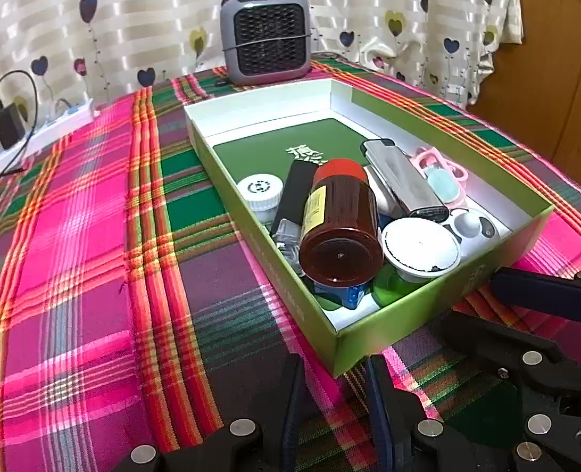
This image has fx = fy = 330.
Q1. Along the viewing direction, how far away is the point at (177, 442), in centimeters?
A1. ~10 centimeters.

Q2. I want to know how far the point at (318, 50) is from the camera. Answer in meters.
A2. ~0.72 meters.

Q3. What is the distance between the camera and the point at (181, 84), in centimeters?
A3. ~48 centimeters.

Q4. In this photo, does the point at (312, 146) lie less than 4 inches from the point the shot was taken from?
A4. No.

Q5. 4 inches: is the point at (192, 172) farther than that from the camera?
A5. Yes.

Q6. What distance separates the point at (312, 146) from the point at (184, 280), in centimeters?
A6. ~15 centimeters.

